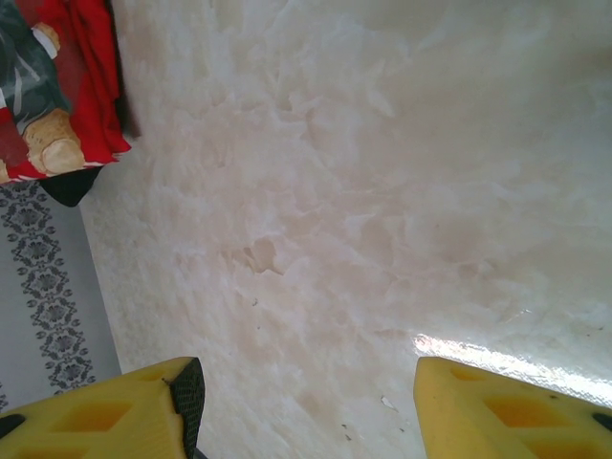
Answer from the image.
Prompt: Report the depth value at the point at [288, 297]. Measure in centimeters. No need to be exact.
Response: 27

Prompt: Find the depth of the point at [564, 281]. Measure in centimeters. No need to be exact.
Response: 14

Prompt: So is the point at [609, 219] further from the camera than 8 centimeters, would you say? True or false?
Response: true

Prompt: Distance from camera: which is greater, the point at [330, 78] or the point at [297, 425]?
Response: point at [297, 425]

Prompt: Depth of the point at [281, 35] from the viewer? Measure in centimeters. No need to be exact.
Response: 21

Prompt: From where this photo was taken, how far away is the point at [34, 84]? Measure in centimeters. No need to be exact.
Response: 36

